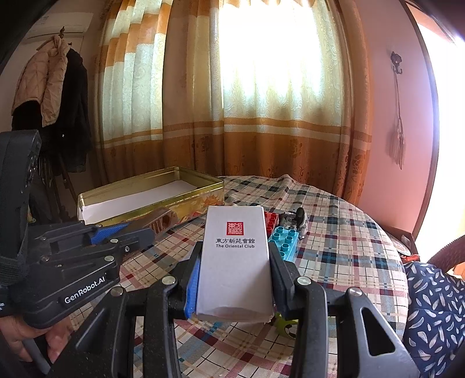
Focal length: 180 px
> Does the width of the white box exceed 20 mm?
yes
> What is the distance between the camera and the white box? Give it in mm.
99 mm
